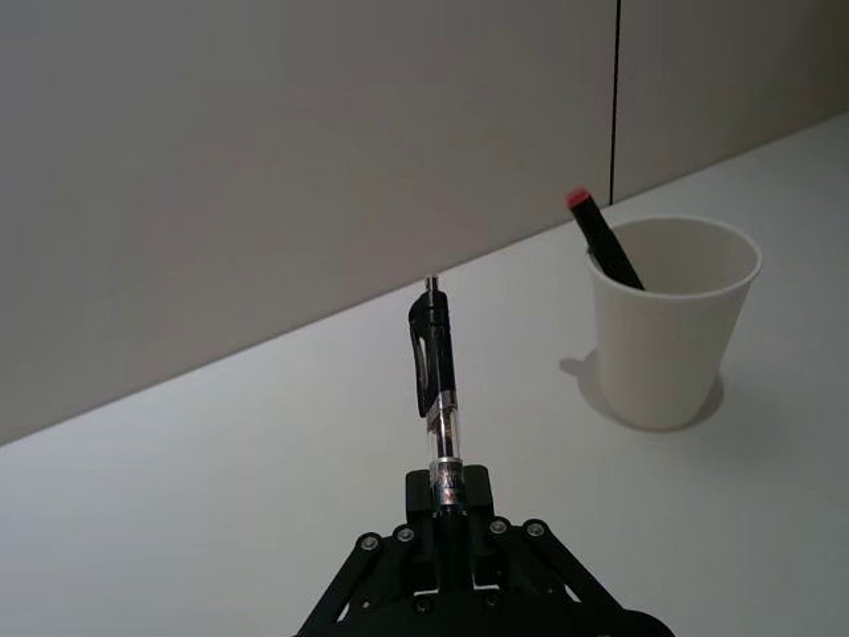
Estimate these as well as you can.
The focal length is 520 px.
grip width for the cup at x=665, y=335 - 7.4 centimeters.
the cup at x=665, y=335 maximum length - 12.7 centimeters.
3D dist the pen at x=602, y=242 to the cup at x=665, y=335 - 5.9 centimeters.
